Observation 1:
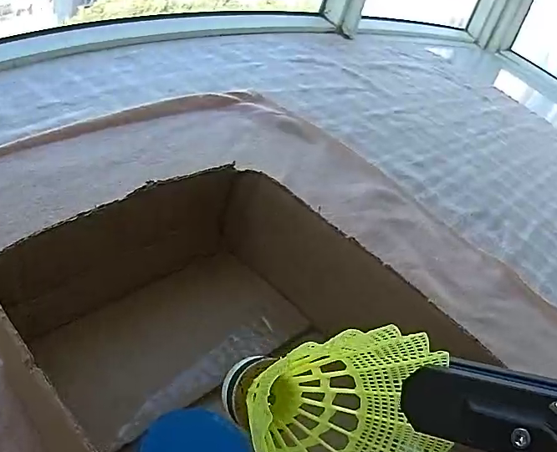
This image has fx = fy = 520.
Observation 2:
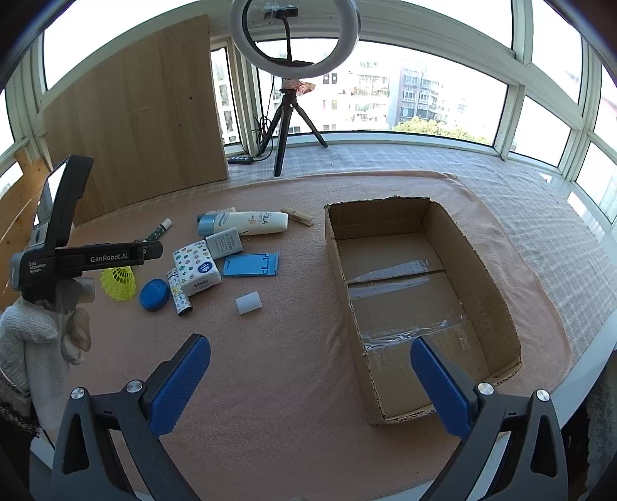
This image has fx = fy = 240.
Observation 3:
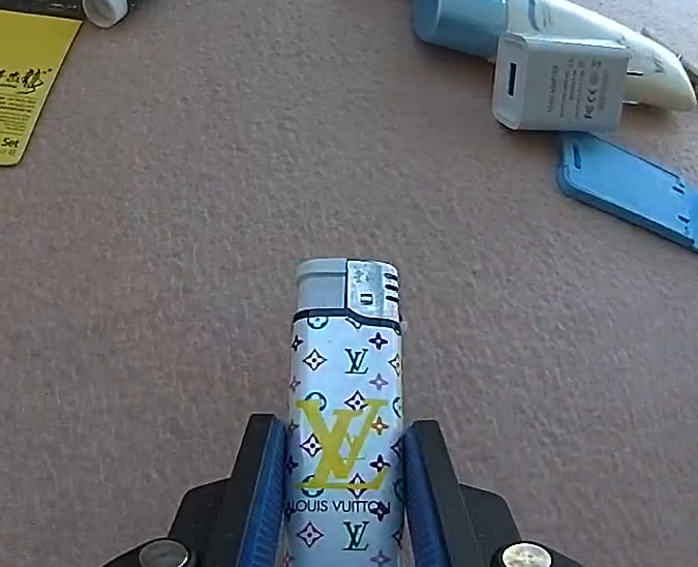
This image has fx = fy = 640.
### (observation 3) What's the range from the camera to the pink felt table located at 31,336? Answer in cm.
14.7

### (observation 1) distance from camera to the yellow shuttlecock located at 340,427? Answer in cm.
12.8

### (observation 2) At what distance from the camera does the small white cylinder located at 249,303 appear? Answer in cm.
27.6

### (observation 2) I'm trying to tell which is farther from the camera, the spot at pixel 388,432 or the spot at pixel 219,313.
spot at pixel 219,313

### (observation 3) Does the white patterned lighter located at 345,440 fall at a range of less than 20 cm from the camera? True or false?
True.

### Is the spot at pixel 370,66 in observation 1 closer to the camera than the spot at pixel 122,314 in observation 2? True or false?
False.

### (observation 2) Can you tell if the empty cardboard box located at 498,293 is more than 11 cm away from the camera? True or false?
True.

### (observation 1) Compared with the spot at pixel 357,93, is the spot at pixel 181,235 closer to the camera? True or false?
True.

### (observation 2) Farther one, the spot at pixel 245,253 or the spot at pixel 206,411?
spot at pixel 245,253

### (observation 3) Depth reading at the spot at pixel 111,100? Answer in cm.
18.9

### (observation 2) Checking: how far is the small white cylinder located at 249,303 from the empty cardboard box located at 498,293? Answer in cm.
29.3

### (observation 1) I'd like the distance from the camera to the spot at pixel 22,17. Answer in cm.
53.8

